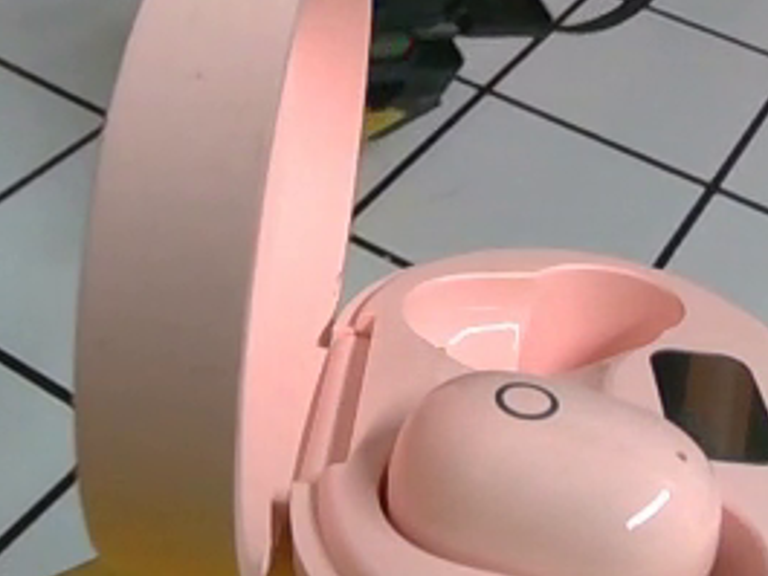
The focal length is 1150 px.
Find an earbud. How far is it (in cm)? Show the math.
Position in the image: (543, 479)
Opposite edges: (402, 433), (717, 542)
Size in pixels = sqrt((717 - 402)^2 + (542 - 433)^2) = 333 px
Real size: about 2.1 cm
Depth = focal length * real size / size in pixels = 1150 * 2.1 / 333 = 7.3 cm
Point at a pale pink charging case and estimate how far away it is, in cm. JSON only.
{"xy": [236, 273], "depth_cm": 5.3}
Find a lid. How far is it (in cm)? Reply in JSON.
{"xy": [221, 209], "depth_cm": 5.3}
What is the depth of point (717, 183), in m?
0.437
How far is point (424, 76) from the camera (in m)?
0.336
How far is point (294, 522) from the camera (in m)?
0.071
